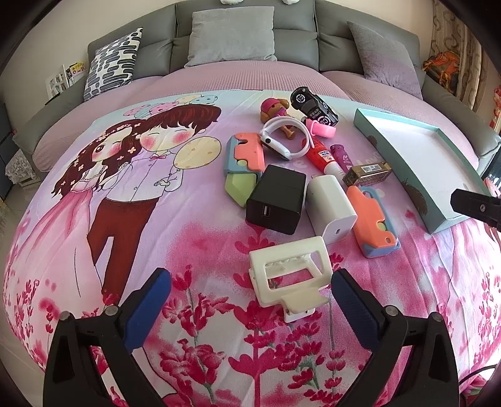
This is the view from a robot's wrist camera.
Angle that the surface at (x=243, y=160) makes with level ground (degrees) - 9°
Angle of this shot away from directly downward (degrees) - 40°
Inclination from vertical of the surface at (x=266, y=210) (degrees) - 6°
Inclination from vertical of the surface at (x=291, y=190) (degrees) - 85°
